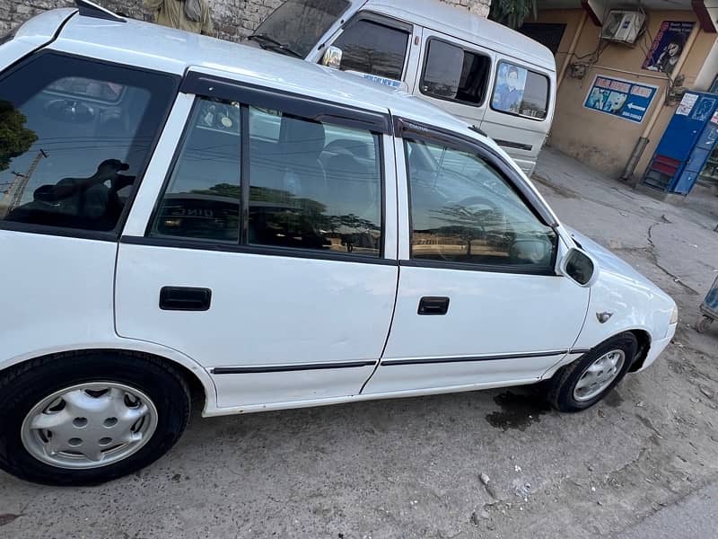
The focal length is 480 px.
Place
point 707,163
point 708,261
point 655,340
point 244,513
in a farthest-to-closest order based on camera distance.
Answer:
point 707,163
point 708,261
point 655,340
point 244,513

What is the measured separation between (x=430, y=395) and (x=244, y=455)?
4.21 ft

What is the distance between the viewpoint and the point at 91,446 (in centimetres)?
198

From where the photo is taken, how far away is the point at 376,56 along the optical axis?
5.37 m

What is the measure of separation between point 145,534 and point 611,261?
3.02m

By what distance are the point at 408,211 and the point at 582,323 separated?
135 centimetres

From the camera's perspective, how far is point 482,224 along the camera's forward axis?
2469 mm

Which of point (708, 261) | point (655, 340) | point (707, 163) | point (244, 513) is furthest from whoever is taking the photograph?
point (707, 163)

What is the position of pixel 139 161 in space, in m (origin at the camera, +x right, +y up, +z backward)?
(-0.80, 0.39, -1.73)

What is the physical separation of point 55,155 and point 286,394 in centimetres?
135

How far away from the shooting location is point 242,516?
6.91 ft

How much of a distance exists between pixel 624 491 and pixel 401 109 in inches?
97.1

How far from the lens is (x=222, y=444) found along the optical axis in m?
2.44

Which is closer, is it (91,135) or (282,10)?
(91,135)

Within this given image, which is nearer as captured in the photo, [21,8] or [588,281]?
[588,281]

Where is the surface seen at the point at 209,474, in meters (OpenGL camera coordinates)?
(-0.71, -0.98, -2.27)

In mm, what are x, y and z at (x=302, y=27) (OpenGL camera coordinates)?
(-644, 2732, -5383)

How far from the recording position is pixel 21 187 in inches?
64.0

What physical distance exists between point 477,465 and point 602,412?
1.29m

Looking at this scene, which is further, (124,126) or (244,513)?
(244,513)

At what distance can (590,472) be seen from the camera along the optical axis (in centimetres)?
282

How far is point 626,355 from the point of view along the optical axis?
126 inches

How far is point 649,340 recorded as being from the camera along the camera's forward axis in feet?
10.5
